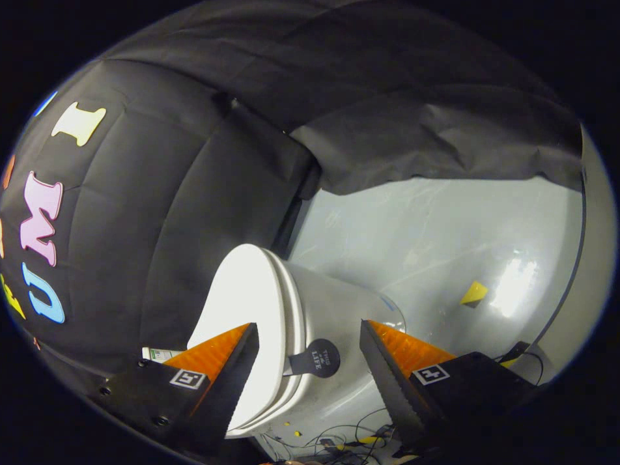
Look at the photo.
estimated depth of point 316,118 = 60.8 centimeters
depth to point 432,153 = 46.8 centimeters
camera range to point 260,230 = 79.3 centimeters
